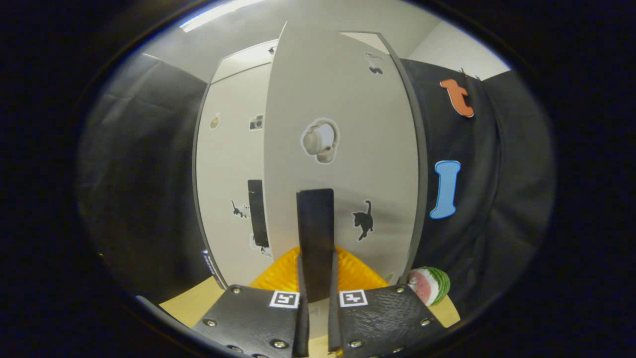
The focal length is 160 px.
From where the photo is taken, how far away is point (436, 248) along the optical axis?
0.64 metres

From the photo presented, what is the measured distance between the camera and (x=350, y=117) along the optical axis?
217mm

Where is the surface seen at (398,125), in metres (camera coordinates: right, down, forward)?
(0.141, -0.115, 0.241)

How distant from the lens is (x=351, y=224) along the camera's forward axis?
0.21 metres

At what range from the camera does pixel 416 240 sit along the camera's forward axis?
0.853ft

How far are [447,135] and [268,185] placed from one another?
81.2 centimetres

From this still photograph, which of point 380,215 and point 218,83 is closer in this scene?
point 380,215

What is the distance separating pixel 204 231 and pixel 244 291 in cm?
41.7

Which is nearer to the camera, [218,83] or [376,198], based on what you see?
[376,198]

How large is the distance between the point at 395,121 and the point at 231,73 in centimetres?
46.3

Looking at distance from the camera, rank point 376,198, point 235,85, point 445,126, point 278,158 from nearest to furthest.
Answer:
1. point 278,158
2. point 376,198
3. point 235,85
4. point 445,126

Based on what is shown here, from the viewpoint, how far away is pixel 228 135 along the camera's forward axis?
1.027ft

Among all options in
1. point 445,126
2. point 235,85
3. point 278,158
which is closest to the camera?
point 278,158

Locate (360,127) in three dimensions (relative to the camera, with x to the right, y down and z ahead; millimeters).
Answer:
(63, -96, 222)

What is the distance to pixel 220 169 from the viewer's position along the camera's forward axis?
0.32 metres

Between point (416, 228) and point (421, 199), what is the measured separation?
0.218ft

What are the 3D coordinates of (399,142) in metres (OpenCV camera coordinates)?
(0.138, -0.079, 0.241)

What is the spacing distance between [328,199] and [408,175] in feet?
0.60

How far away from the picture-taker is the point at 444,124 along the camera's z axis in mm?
546

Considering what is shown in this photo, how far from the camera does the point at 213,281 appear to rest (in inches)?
23.51

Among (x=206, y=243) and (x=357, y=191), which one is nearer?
(x=357, y=191)

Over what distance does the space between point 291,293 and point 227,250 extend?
0.39m

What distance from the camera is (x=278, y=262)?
113mm
